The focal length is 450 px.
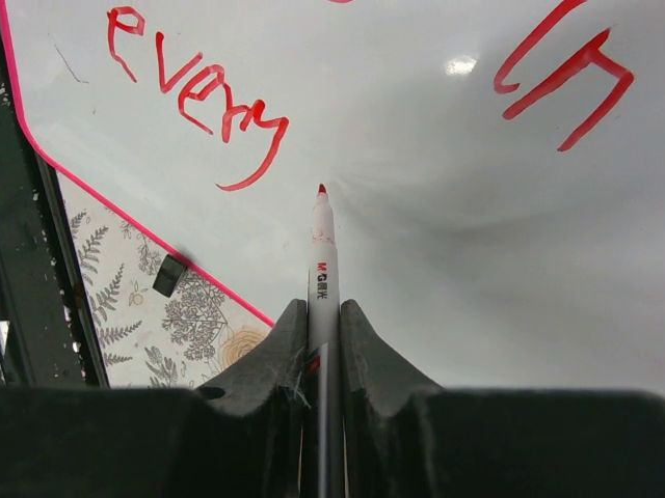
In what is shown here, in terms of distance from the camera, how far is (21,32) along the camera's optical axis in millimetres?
226

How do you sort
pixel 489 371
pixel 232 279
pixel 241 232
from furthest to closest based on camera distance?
pixel 232 279
pixel 241 232
pixel 489 371

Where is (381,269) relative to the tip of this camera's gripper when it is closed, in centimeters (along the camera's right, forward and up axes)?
(2.6, 6.1, 1.1)

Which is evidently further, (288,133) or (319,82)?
(288,133)

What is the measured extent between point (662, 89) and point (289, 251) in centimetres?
16.4

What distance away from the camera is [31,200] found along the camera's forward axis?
1.063ft

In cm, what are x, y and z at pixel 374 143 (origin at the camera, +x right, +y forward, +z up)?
(1.6, 17.3, 4.0)

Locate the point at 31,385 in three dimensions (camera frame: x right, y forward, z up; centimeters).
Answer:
(-22.6, 33.0, -10.3)

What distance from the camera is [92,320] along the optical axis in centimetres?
32.5

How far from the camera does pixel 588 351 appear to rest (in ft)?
0.604

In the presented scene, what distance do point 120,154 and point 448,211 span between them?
0.185 metres

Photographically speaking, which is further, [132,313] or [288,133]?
[132,313]

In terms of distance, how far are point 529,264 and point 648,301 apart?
4.1 centimetres

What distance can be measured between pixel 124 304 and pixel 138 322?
1.7cm

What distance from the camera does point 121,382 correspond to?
1.064 ft

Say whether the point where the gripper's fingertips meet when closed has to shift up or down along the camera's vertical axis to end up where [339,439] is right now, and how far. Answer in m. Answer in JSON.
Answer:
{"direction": "down", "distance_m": 0.024}

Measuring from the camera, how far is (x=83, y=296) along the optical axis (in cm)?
32.4

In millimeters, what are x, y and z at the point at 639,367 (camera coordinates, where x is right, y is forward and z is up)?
(122, 177, -47)

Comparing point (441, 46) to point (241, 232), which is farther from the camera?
point (241, 232)

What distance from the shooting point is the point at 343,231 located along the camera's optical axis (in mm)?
208

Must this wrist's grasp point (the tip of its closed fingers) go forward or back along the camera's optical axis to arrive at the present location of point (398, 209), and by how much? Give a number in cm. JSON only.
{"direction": "forward", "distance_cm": 3.7}

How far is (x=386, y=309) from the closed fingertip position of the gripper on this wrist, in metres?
0.082

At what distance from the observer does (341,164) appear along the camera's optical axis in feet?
0.611

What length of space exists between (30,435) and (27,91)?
0.950 ft

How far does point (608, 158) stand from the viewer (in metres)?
0.139

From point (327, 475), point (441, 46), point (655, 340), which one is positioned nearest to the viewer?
point (327, 475)

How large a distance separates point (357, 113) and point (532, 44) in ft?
0.205
